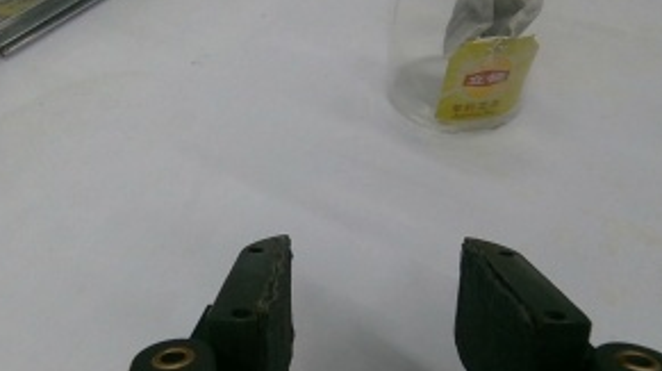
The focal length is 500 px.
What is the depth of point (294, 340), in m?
0.124
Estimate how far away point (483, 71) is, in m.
0.150
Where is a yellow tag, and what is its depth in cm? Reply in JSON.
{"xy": [487, 64], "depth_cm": 14.8}
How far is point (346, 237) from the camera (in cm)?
14.3
